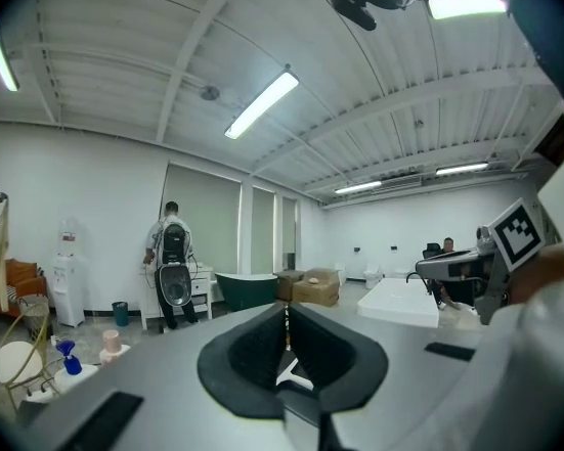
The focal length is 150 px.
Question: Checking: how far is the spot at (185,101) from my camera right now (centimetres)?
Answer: Somewhere near 143.5 centimetres.

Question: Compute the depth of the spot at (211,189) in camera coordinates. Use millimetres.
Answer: It's about 2820 millimetres away.

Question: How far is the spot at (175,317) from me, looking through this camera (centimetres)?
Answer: 169.5 centimetres, roughly.

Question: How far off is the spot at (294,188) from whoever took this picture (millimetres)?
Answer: Around 3998 millimetres.

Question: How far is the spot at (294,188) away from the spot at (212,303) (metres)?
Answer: That's roughly 3.235 metres.

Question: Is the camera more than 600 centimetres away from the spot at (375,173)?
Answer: nope

